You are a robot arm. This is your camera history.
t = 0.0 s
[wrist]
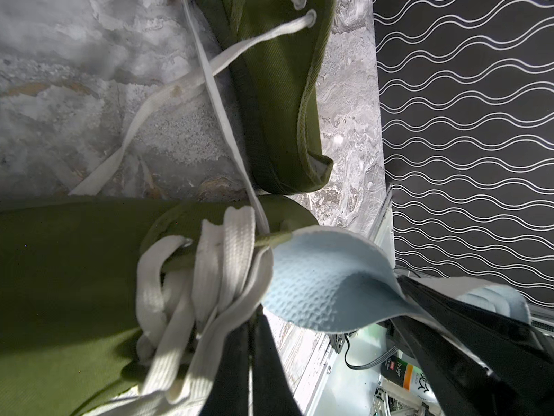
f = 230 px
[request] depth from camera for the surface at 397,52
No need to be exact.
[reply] 47cm
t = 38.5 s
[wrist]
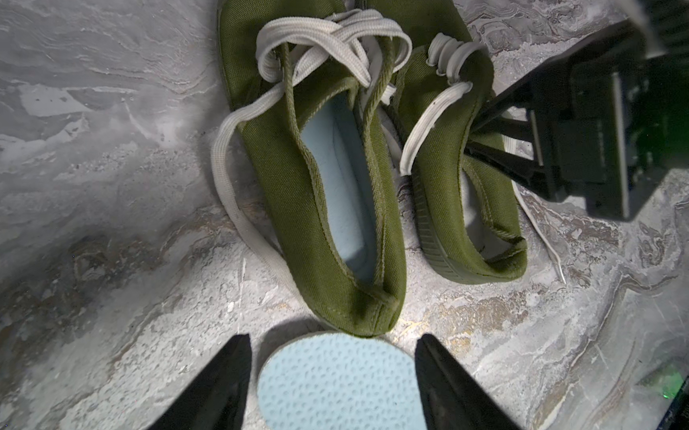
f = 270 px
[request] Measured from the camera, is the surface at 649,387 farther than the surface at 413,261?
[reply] Yes
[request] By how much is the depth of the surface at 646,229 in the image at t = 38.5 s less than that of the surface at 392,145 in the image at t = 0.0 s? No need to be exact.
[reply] 26cm
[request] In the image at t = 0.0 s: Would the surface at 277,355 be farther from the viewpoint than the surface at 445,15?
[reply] No
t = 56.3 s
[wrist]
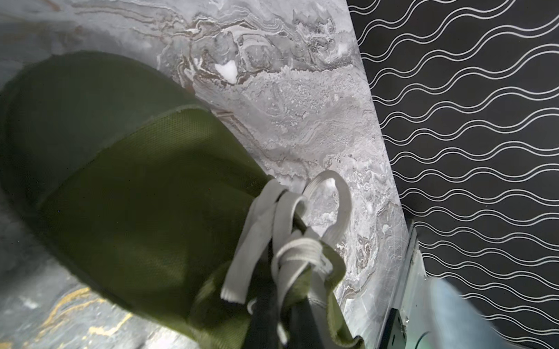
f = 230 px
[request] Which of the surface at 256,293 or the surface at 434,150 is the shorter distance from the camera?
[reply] The surface at 256,293
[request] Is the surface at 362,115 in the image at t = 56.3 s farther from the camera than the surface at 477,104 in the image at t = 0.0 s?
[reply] No
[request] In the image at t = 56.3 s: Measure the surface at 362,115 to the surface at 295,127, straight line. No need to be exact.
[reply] 18cm
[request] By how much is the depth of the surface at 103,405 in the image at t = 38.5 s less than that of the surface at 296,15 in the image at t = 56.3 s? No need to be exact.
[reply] 11cm
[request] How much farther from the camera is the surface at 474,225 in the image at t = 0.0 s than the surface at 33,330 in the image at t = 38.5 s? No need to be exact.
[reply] 44cm
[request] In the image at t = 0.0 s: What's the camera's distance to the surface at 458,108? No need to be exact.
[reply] 47cm
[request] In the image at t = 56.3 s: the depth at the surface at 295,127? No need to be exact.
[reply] 25cm
